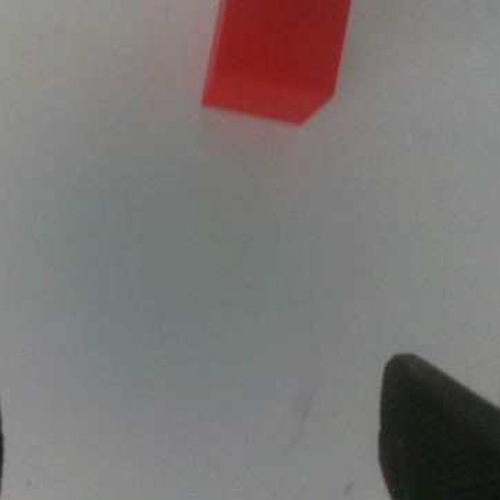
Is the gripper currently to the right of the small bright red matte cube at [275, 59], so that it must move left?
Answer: no
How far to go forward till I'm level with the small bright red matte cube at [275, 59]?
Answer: 160 millimetres
